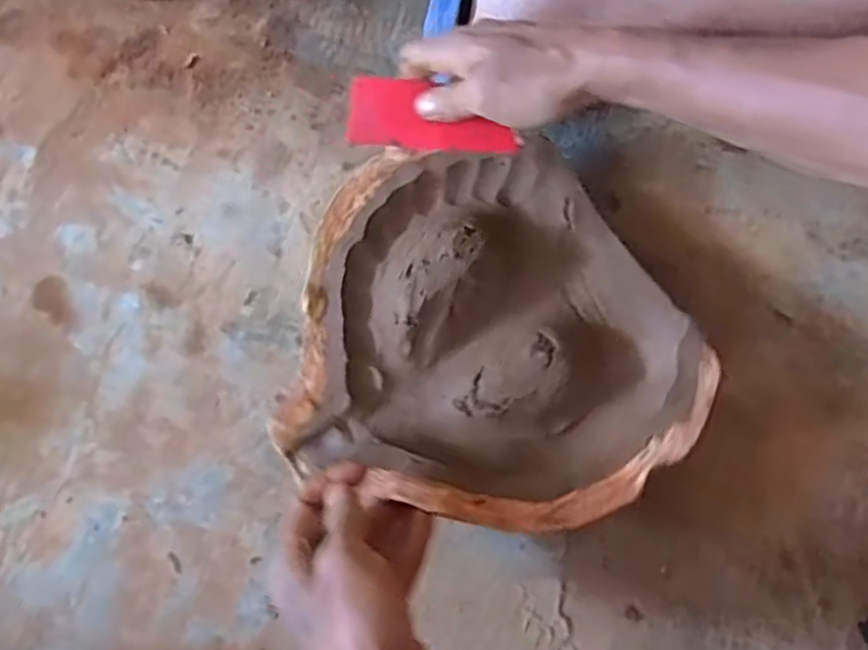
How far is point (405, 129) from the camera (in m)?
0.475
